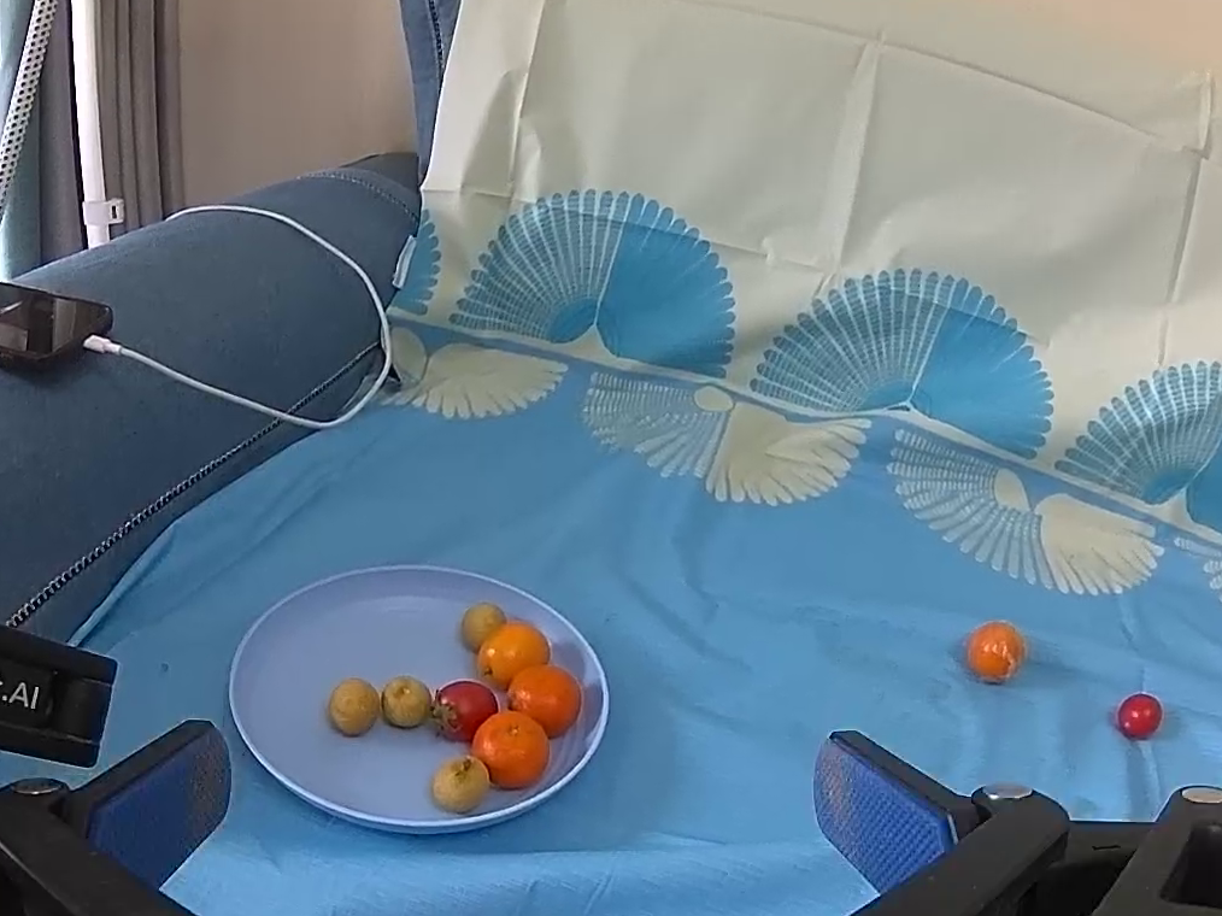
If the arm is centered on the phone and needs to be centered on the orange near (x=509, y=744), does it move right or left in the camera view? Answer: right
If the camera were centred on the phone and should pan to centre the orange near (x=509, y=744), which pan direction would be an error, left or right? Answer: left
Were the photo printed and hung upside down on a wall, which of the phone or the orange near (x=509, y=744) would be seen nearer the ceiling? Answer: the orange
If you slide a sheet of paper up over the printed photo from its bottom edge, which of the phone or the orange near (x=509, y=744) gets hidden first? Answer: the orange
